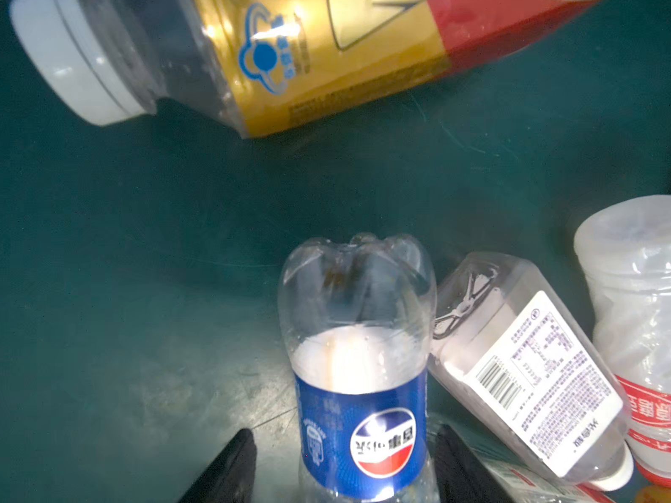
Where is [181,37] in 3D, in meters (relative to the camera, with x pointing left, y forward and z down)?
(0.039, 0.077, -0.050)

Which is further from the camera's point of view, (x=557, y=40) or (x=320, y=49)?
(x=557, y=40)

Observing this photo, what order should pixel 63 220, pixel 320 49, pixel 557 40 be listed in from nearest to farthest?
pixel 320 49, pixel 63 220, pixel 557 40

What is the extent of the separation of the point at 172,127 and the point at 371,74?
0.289 feet

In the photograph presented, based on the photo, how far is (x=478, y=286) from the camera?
0.138 metres

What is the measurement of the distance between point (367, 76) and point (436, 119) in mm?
76

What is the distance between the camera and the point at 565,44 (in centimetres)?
15.8

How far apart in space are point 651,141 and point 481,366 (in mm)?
184

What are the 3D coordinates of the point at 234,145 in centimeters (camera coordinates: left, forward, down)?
(4.5, 13.1, -4.3)

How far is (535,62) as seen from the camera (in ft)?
0.511

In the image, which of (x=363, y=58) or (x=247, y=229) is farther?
(x=247, y=229)

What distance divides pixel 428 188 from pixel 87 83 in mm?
136

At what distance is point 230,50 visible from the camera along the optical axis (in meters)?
0.075

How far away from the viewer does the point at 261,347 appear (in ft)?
0.470

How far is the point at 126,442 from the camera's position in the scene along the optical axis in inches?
5.30

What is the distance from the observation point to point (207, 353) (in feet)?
0.453

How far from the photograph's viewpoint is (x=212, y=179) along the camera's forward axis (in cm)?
13.0

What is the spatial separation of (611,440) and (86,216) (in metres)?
0.273

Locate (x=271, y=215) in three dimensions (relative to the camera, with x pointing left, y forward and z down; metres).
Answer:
(0.031, 0.137, -0.015)

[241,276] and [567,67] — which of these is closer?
[241,276]

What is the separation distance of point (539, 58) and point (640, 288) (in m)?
0.122

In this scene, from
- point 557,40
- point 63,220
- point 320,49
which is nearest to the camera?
point 320,49

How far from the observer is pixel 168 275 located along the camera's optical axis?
13.1 centimetres
